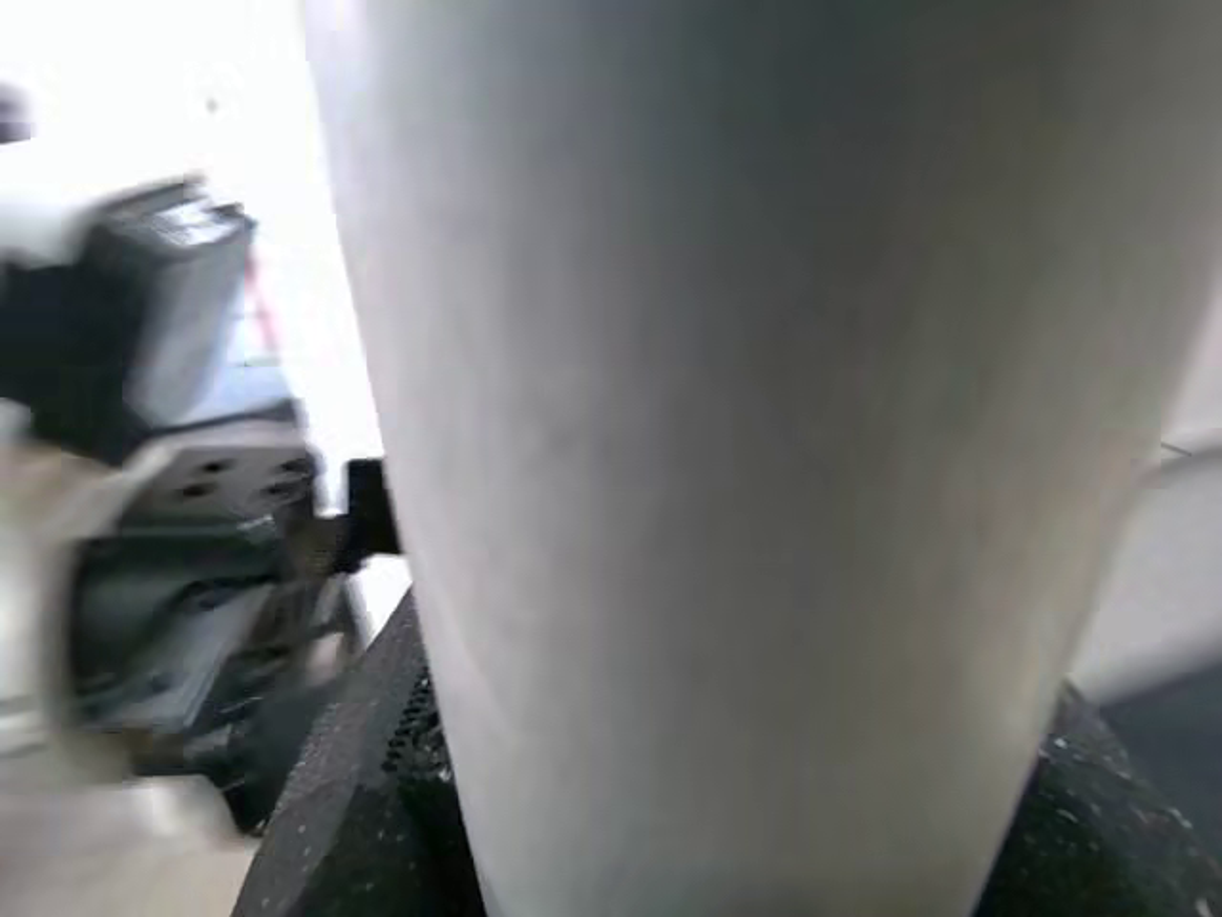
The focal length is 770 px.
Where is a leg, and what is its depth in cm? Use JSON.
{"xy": [745, 440], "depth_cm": 4.2}
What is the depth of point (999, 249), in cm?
3.9
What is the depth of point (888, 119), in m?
0.036
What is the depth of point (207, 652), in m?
0.121
